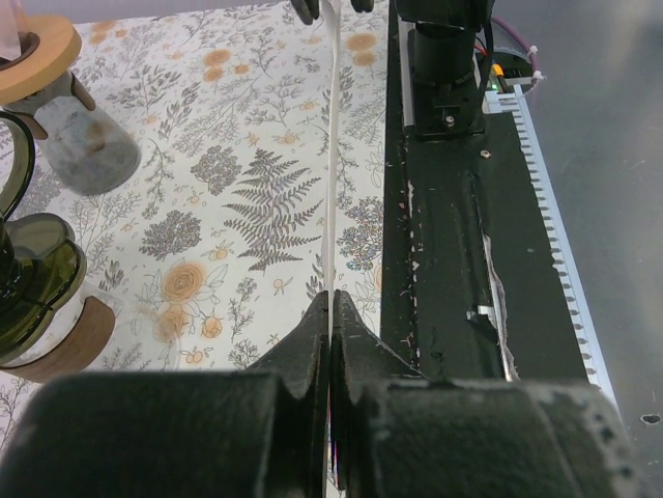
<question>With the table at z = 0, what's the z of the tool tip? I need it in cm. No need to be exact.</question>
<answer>Approximately 16 centimetres</answer>
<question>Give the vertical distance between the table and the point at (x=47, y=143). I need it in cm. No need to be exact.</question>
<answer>Approximately 7 centimetres</answer>
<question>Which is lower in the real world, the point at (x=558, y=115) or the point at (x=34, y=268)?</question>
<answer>The point at (x=558, y=115)</answer>
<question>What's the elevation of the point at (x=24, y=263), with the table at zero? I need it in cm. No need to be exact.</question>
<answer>Approximately 14 centimetres</answer>
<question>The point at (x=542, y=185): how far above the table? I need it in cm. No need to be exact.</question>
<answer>Approximately 0 centimetres</answer>
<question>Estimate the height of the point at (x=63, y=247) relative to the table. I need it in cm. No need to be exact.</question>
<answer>Approximately 14 centimetres</answer>
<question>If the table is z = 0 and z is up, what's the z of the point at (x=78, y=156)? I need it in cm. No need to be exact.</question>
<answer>Approximately 5 centimetres</answer>
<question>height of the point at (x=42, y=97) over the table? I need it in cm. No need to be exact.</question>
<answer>Approximately 12 centimetres</answer>
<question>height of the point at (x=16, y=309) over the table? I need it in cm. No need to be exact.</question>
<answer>Approximately 14 centimetres</answer>
